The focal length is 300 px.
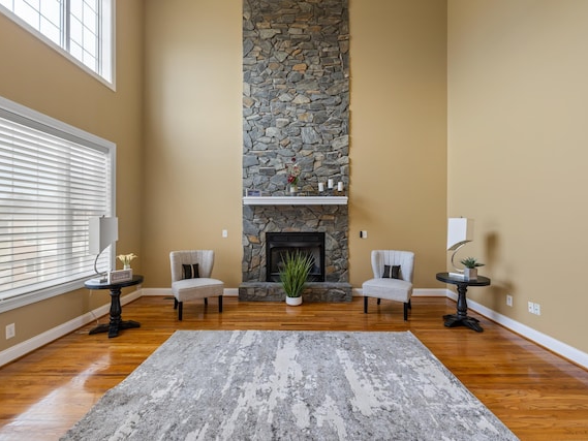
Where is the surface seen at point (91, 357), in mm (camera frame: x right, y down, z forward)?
(-1910, 1296, 2867)

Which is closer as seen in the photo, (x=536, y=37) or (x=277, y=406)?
(x=277, y=406)

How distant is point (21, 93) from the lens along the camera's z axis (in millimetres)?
2848

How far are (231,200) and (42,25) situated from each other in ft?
9.98

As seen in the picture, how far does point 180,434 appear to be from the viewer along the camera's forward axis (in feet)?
5.90

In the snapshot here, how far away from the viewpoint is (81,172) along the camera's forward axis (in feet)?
12.2

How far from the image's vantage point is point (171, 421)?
1907 mm

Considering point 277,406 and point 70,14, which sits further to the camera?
point 70,14

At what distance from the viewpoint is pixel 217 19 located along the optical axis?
5.10 m

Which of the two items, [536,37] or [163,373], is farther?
[536,37]

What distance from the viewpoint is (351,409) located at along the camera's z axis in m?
2.03

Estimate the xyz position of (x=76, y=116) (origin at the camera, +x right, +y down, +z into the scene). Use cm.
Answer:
(-256, -123, 358)

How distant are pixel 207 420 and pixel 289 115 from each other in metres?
4.44

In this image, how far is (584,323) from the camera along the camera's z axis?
270cm

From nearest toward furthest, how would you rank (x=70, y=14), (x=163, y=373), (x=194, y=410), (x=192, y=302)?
(x=194, y=410), (x=163, y=373), (x=70, y=14), (x=192, y=302)

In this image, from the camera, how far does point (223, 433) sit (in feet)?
5.93

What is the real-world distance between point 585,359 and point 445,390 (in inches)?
59.0

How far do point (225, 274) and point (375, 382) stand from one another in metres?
3.28

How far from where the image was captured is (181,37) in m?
5.10

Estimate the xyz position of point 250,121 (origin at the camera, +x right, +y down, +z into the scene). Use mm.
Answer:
(-728, -1671, 5098)

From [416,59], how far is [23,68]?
5.29m

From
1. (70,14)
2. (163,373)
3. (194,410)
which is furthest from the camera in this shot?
(70,14)

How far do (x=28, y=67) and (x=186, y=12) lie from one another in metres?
3.06
